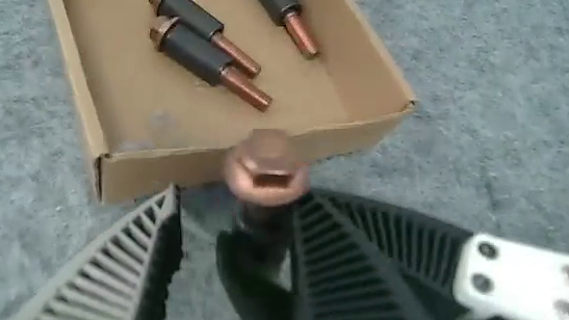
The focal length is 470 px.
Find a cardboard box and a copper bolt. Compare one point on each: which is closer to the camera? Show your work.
Cardboard box: pixel (158, 127), depth ≈ 22.9 cm
Copper bolt: pixel (294, 25), depth ≈ 26.4 cm
Depths: 22.9 < 26.4
Closer: cardboard box
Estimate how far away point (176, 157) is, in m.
0.18
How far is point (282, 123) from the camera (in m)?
0.24
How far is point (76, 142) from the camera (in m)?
0.21
